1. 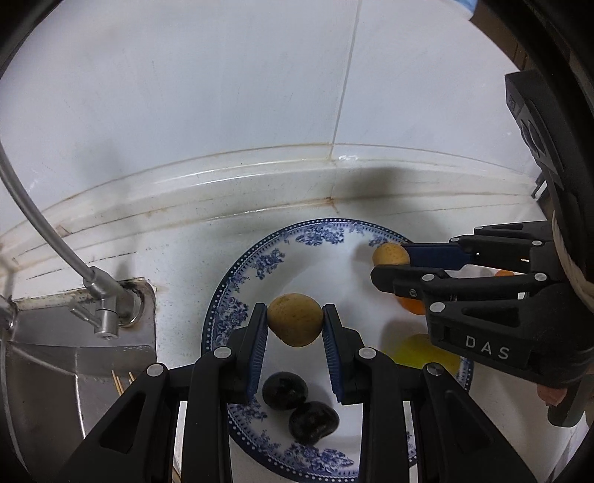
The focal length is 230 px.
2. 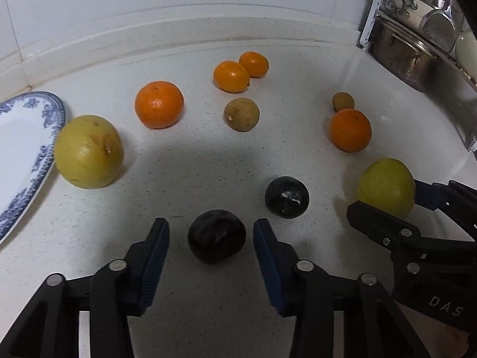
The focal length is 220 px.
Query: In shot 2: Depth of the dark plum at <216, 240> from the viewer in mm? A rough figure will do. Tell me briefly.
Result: 104 mm.
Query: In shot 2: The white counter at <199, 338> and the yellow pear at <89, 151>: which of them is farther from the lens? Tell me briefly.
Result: The more distant is the yellow pear.
